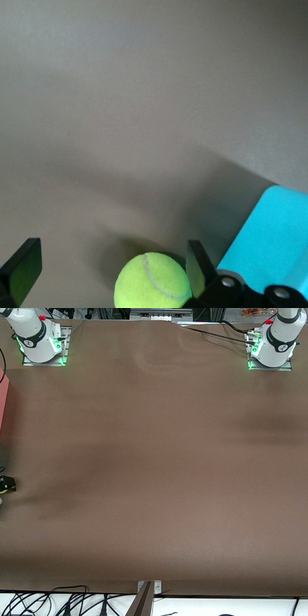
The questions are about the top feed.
* **the tennis ball @ 153,280 side-to-side offset from the gripper axis:** Right 2.6 centimeters
* **gripper advance to level with the tennis ball @ 153,280:** 1.8 centimeters
* **in-hand camera vertical offset from the gripper axis to the tennis ball @ 153,280:** Down 3.7 centimeters
